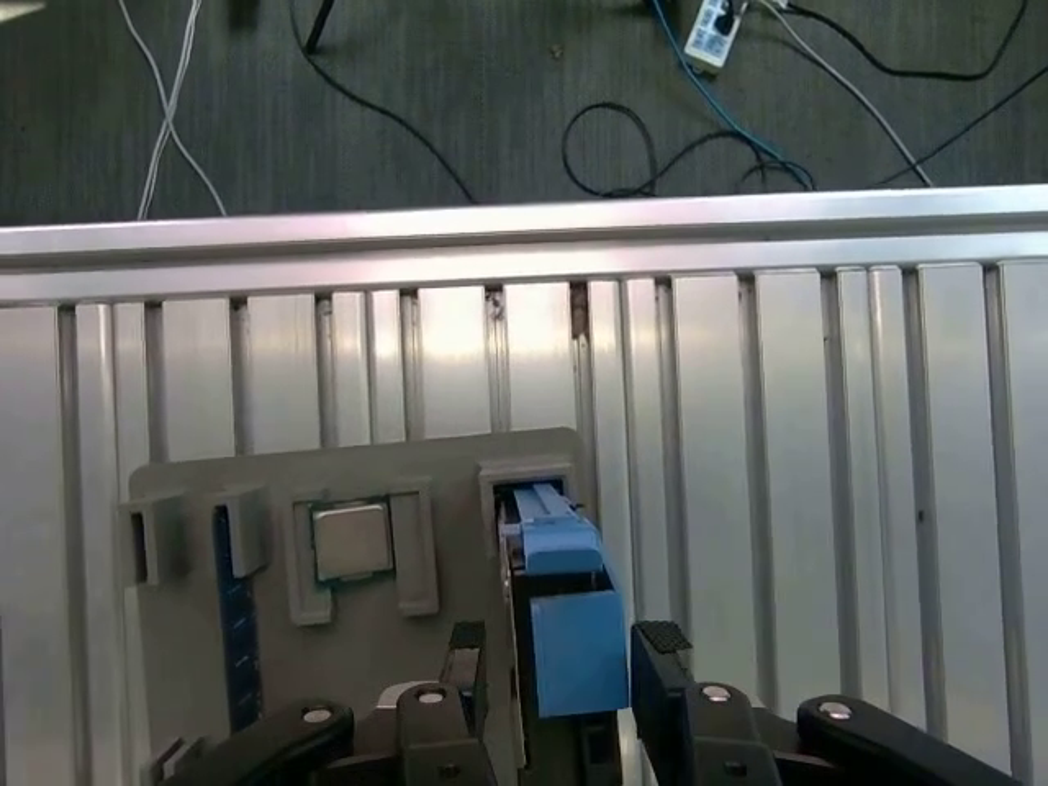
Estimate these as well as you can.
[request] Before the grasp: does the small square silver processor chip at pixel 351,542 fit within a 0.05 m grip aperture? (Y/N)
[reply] Y.
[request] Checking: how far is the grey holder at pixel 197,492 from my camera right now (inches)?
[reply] 11.5 in.
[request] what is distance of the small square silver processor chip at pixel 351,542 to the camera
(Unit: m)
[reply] 0.283 m.
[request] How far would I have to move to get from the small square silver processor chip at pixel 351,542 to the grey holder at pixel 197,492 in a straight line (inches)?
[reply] 3.0 in.
